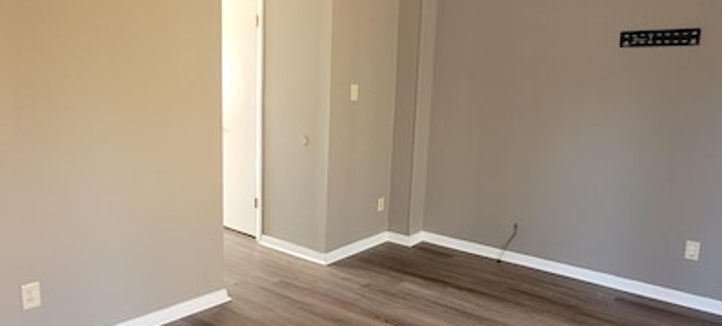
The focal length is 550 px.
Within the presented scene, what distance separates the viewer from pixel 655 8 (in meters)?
3.15

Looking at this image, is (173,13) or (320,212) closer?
(173,13)

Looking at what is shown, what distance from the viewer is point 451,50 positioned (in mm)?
4003

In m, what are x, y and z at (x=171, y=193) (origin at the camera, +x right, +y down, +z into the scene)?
(-0.96, 0.16, 2.79)

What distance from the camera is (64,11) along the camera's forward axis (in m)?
2.26

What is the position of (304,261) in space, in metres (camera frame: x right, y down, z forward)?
(-0.39, 0.69, 3.85)

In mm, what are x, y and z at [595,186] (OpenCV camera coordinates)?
(1515, 153, 3494)

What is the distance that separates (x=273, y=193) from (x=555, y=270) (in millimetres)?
2084

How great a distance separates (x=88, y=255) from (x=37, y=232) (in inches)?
10.3

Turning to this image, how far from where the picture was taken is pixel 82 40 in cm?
234

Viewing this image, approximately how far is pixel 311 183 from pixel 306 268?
59cm

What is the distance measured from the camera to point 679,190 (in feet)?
10.5

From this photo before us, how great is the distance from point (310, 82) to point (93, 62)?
1558mm

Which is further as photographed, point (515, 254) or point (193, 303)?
point (515, 254)

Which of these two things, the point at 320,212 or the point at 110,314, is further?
the point at 320,212

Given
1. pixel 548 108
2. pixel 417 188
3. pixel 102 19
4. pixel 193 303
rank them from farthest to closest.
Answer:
1. pixel 417 188
2. pixel 548 108
3. pixel 193 303
4. pixel 102 19

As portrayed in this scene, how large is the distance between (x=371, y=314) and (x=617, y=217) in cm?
169

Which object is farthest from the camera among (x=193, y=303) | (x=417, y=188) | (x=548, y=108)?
(x=417, y=188)

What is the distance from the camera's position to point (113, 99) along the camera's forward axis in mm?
2479

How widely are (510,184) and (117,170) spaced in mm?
2550

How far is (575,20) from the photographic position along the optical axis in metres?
3.44

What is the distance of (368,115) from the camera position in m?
3.95

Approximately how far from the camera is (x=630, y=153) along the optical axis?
3337 mm
